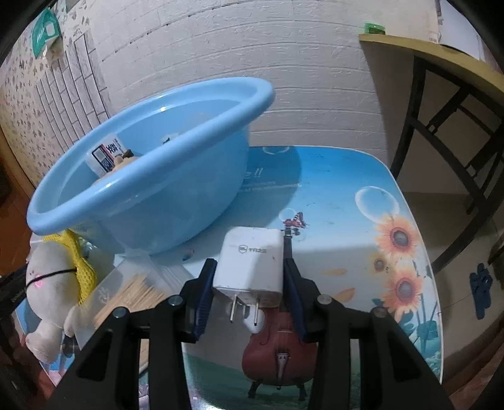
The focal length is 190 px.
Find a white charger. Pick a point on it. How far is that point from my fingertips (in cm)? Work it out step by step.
Where the fingertips would meet: at (251, 266), depth ≈ 12.9 cm
White charger: at (252, 262), depth ≈ 10.5 cm
Ahead = object depth - fingertip depth = 10.5 - 12.9 = -2.4 cm
Right of the fingertips ≈ 0.0 cm
Down from the fingertips ≈ -0.9 cm
Straight-line distance = √(ahead² + right² + down²) = √((-2.4)² + 0.0² + (-0.9)²) = 2.6 cm
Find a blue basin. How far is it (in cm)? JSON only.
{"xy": [151, 177], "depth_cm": 6.3}
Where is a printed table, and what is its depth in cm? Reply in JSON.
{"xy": [340, 202], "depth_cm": 16.3}
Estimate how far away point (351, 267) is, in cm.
12.0
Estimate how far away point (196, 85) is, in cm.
21.4
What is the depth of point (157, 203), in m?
0.10
